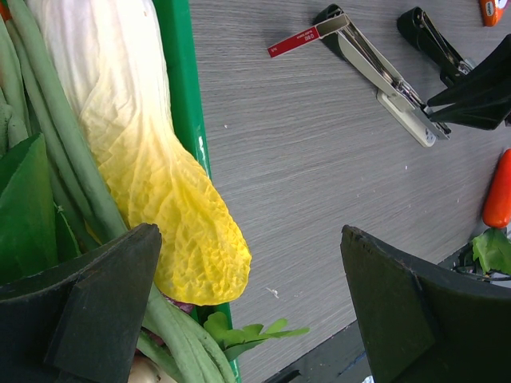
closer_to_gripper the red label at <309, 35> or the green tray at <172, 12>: the green tray
